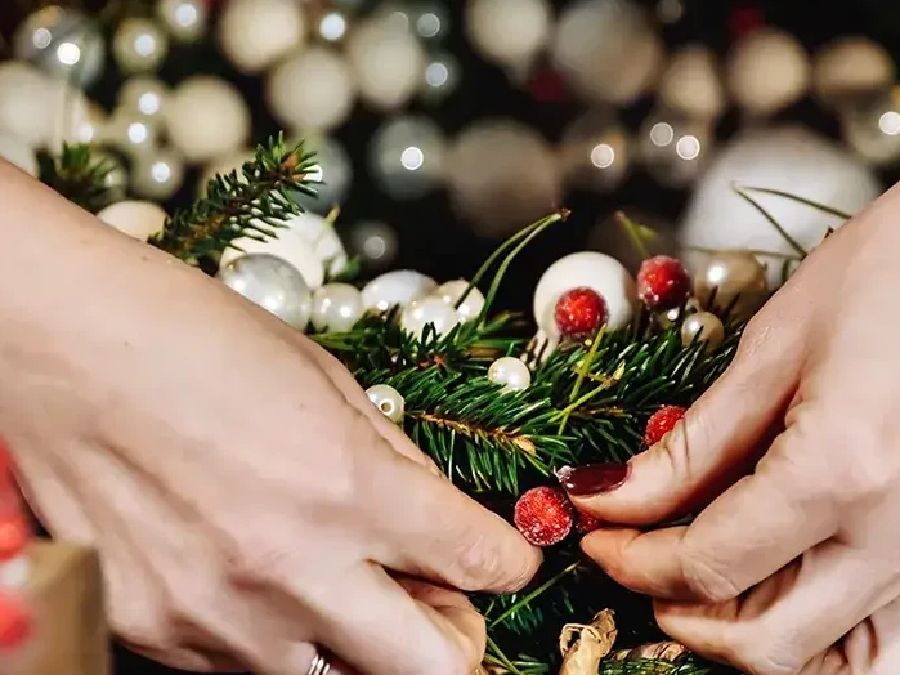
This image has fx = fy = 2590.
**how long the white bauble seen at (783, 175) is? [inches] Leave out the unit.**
1.9

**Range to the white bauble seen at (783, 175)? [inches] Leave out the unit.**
24.9

